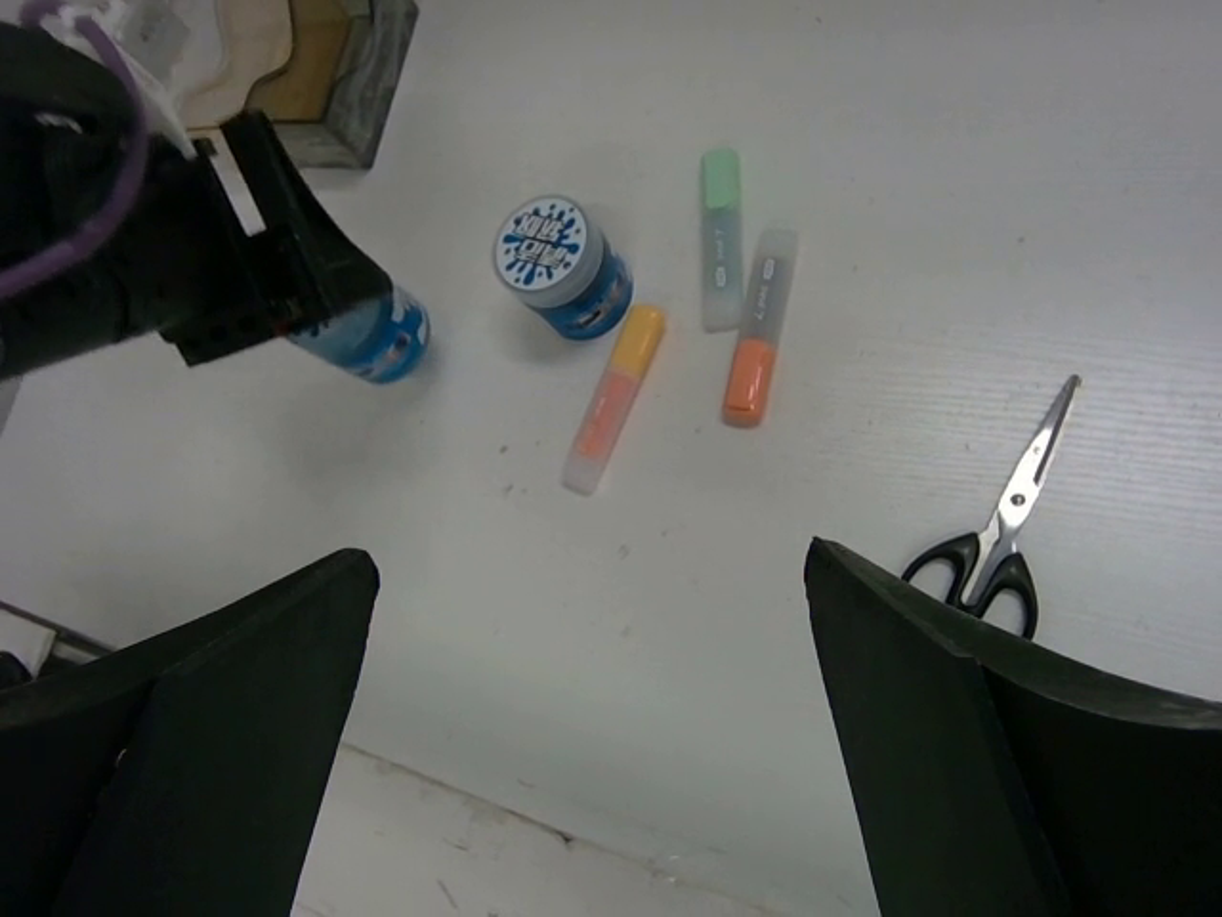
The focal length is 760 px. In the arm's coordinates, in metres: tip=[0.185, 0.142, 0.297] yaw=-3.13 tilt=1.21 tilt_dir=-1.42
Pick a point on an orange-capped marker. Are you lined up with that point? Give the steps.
Orange-capped marker: pixel (749, 386)
Going straight down, the gripper lands at: (796, 652)
Error right in the picture ≈ -0.011 m
Error up in the picture ≈ 0.144 m
Picture right, in the arm's axes = (cos(yaw), sin(yaw)) = (cos(-3.13), sin(-3.13)) = (-1.000, -0.012)
Picture up, in the arm's axes = (-sin(yaw), cos(yaw)) = (0.012, -1.000)
Move = error right × picture right + error up × picture up = -0.011 × (-1.000, -0.012) + 0.144 × (0.012, -1.000) = (0.013, -0.144) m
Target = tip + move = (0.185, 0.142) + (0.013, -0.144) = (0.198, -0.002) m
Distance to move = √(0.013² + (-0.144)²) = 0.145 m
Lined up (within 0.02 m)? 0.145 ≥ 0.02, so no
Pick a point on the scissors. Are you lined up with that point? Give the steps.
Scissors: pixel (986, 562)
Going straight down, the gripper lands at: (796, 652)
Error right in the picture ≈ 0.096 m
Error up in the picture ≈ 0.039 m
Picture right, in the arm's axes = (cos(yaw), sin(yaw)) = (cos(-3.13), sin(-3.13)) = (-1.000, -0.012)
Picture up, in the arm's axes = (-sin(yaw), cos(yaw)) = (0.012, -1.000)
Move = error right × picture right + error up × picture up = 0.096 × (-1.000, -0.012) + 0.039 × (0.012, -1.000) = (-0.096, -0.040) m
Target = tip + move = (0.185, 0.142) + (-0.096, -0.040) = (0.089, 0.102) m
Distance to move = √((-0.096)² + (-0.040)²) = 0.104 m
Lined up (within 0.02 m)? 0.104 ≥ 0.02, so no
